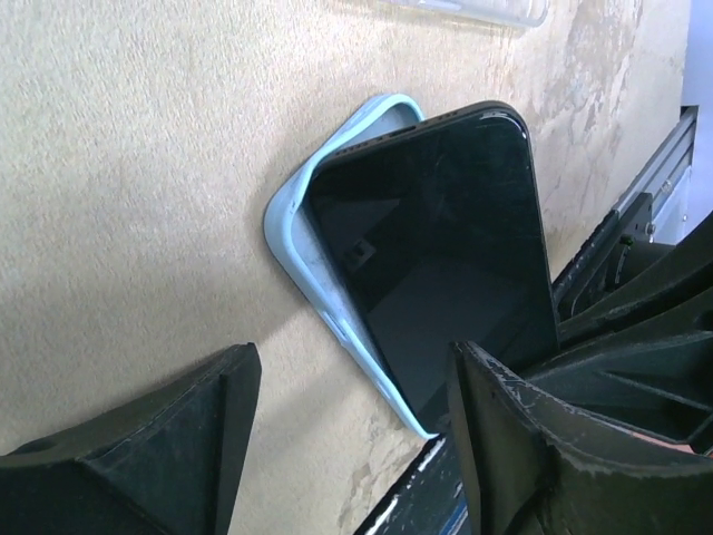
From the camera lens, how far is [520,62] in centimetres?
24.5

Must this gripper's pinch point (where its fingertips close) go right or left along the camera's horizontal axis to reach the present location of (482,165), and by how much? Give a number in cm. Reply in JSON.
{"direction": "right", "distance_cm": 4.0}

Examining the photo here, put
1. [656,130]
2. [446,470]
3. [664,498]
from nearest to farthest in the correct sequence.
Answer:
[664,498] → [446,470] → [656,130]

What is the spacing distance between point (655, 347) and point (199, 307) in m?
0.163

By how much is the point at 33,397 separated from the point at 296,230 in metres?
0.082

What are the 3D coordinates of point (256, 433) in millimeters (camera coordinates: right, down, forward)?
(-34, 56, 164)

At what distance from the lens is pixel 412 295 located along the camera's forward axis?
0.176m

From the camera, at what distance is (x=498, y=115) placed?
0.139 m

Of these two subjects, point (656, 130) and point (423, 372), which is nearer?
point (423, 372)

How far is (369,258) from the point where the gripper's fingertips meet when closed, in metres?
0.035

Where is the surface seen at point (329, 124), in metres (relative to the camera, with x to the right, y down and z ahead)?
(-0.009, -0.048, 0.161)

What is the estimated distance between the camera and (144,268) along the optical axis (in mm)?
126

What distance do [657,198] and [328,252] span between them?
47.3 centimetres

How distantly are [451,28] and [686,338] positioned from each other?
153 millimetres

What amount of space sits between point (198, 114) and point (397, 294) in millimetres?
89

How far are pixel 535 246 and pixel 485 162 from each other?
1.54 inches

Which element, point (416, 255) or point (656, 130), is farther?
point (656, 130)

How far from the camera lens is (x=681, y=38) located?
0.467 m

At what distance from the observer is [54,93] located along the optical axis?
105mm

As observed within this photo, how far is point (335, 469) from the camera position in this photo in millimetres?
199

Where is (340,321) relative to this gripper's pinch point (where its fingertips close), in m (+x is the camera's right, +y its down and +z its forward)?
(-0.005, -0.007, 0.027)

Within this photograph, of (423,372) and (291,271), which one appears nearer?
(291,271)

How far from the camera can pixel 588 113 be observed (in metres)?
0.325

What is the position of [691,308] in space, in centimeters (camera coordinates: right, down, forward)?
(12.5, 1.5, 17.1)

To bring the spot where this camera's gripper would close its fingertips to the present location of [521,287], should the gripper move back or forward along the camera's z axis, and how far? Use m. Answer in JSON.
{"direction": "forward", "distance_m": 0.027}

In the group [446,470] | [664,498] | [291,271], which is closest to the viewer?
[664,498]

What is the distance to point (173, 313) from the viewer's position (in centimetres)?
13.4
